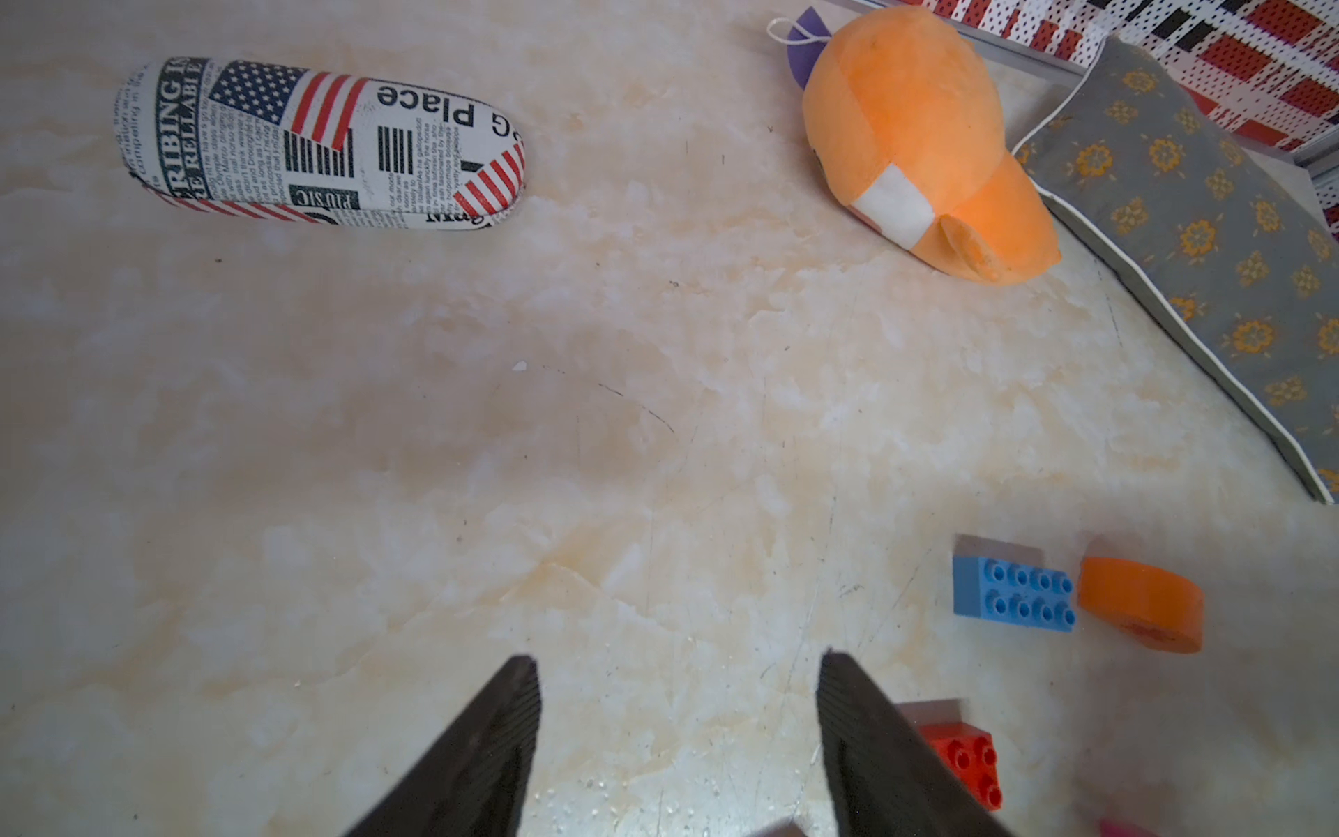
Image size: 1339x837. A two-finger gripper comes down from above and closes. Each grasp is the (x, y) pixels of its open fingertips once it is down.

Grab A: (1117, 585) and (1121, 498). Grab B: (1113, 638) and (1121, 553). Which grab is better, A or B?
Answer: B

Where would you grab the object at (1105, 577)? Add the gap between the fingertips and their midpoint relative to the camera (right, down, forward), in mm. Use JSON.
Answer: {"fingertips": [[1126, 663], [1130, 543]], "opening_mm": 72, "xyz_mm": [286, 111, 297]}

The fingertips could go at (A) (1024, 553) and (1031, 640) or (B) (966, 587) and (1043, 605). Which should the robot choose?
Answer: A

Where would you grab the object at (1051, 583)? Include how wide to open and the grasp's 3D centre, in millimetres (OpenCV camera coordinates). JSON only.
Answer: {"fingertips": [[1003, 545], [1008, 644]], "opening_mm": 53, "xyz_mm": [196, 100, 280]}

